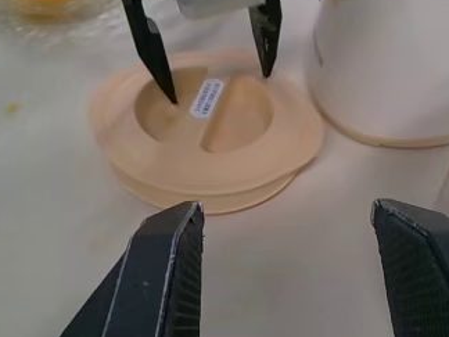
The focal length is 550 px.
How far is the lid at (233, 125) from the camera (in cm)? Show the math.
True size: about 12.7 cm
Edge pixels: (108, 158), (312, 105)
Size in the image = sqrt((312 - 108)^2 + (158 - 105)^2) = 211 px
Depth = focal length * true size / size in the image = 550 * 12.7 / 211 = 33.1 cm
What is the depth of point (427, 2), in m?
0.267
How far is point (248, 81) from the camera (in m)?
0.338
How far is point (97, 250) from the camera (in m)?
0.281
